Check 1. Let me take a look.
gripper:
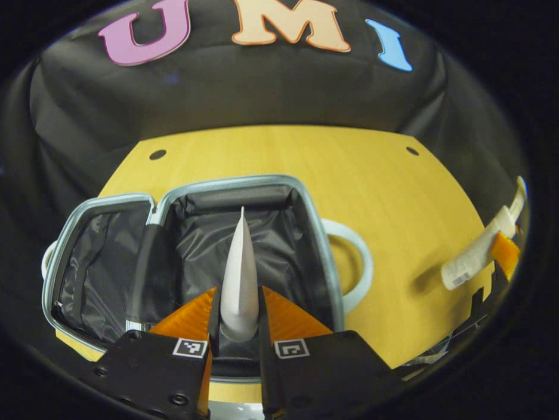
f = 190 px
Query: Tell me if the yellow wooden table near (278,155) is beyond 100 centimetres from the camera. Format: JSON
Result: {"answer": false}
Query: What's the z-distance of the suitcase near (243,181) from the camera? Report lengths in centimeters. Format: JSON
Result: {"answer_cm": 28.1}
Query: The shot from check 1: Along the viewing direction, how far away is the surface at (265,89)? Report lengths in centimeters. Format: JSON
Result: {"answer_cm": 45.4}
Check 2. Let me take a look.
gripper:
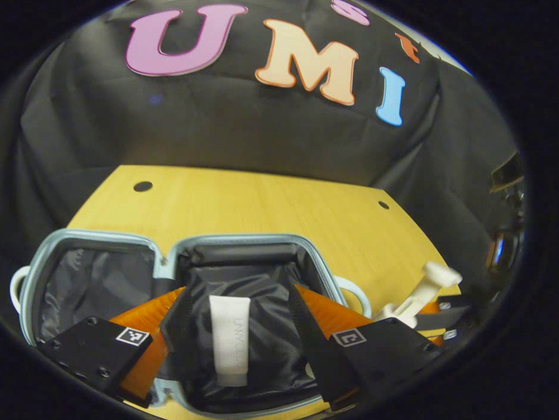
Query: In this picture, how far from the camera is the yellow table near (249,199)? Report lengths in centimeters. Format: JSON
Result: {"answer_cm": 49.1}
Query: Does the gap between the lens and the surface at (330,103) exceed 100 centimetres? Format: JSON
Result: {"answer": false}
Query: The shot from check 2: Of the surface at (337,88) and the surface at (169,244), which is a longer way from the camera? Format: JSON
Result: {"answer": "surface at (337,88)"}
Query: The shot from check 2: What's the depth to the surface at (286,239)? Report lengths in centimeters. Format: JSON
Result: {"answer_cm": 30.0}
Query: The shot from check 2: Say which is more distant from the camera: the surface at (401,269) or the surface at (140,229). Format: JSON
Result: {"answer": "surface at (401,269)"}
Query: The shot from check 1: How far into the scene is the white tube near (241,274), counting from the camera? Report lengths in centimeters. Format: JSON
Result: {"answer_cm": 10.1}
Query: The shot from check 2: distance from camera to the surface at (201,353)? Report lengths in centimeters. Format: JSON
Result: {"answer_cm": 16.0}
